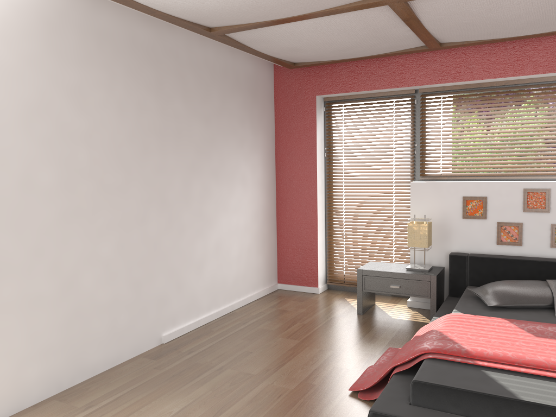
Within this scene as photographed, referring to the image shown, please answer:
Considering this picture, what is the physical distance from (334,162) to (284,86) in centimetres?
98

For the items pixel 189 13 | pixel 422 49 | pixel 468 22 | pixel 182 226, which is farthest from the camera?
pixel 422 49

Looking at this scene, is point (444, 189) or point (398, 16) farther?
point (444, 189)

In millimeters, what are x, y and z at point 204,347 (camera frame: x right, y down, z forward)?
(-560, 1059, 3663)

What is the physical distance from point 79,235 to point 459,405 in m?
2.38

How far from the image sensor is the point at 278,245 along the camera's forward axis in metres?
5.38

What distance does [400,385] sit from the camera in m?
2.55

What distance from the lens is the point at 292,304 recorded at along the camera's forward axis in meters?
4.79

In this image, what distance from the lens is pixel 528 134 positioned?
14.1 ft

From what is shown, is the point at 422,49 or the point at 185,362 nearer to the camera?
the point at 185,362

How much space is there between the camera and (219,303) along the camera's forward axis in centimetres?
443

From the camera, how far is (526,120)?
434 cm

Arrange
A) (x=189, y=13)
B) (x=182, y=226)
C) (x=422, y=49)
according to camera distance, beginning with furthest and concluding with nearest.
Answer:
1. (x=422, y=49)
2. (x=182, y=226)
3. (x=189, y=13)

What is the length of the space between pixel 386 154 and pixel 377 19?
1.79m

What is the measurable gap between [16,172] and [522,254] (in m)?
3.89

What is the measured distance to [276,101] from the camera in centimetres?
525

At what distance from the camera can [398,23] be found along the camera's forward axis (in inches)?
135

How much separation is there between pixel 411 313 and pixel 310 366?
5.07 ft

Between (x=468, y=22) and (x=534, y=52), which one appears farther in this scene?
(x=534, y=52)

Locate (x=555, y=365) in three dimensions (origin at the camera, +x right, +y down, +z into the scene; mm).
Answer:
(1372, 774, 2378)

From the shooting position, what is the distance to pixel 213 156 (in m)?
4.31

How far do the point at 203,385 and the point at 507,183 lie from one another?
300 centimetres

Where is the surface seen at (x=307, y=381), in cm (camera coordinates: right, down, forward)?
(18, 110, 304)
